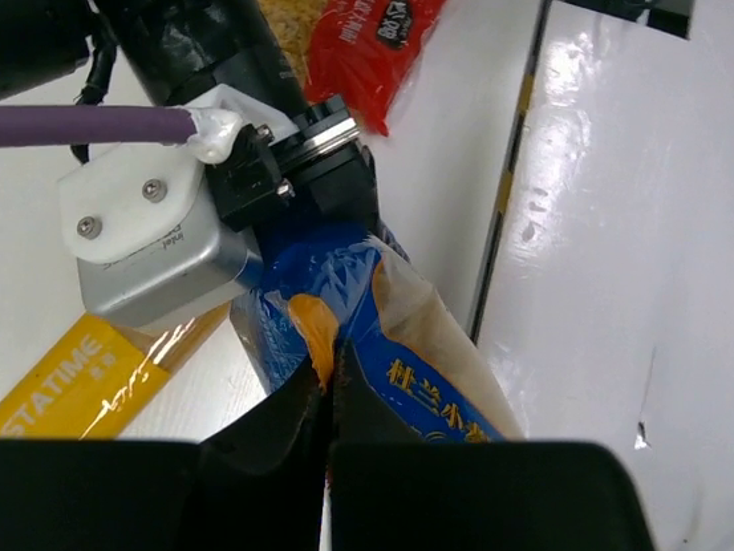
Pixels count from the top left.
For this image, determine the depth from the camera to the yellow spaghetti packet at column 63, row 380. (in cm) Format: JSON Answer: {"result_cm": 38.6}
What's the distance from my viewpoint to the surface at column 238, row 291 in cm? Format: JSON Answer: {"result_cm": 14.9}
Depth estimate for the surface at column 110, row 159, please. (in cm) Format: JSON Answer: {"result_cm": 13.3}
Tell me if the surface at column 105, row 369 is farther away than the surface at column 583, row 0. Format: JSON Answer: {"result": false}
